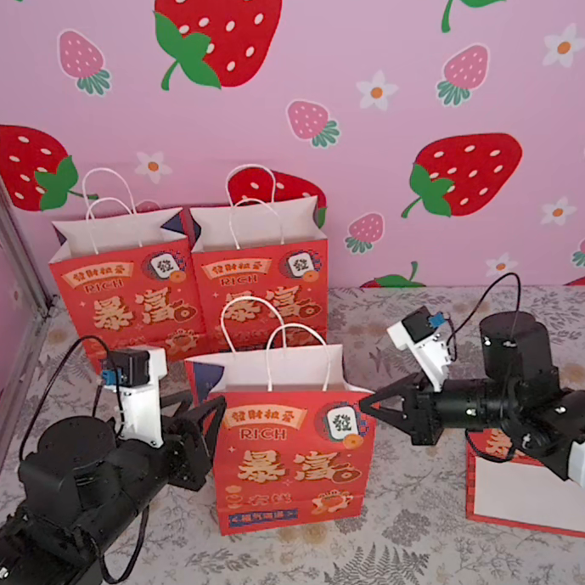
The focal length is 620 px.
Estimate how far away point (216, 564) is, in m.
0.90
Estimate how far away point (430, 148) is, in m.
1.03
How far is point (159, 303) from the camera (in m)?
1.03
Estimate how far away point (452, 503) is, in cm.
96.2
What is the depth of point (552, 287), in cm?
126.7
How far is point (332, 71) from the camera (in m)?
0.94
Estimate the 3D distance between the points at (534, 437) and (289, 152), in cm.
64.8
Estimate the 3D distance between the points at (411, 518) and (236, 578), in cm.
27.5
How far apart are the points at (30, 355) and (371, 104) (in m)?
0.79
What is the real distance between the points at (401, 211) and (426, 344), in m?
0.50
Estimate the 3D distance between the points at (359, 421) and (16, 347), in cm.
77.9
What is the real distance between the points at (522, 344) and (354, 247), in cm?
62.6
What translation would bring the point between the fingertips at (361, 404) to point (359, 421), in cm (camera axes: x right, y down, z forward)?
-0.1, 2.2, 0.8
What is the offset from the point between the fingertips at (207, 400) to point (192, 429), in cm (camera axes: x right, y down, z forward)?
-0.1, 2.2, -8.4
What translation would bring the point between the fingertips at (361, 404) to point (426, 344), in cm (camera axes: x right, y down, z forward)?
6.8, -7.3, -6.4
